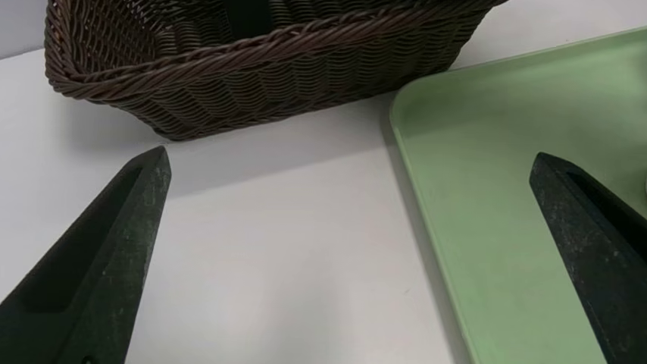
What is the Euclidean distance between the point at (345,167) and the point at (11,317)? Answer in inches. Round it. 11 inches
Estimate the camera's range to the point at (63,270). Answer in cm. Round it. 8 centimetres
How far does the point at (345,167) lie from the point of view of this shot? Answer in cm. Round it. 34 centimetres
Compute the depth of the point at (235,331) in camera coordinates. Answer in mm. 286 millimetres
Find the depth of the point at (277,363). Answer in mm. 273 millimetres
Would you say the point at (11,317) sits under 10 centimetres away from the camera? Yes
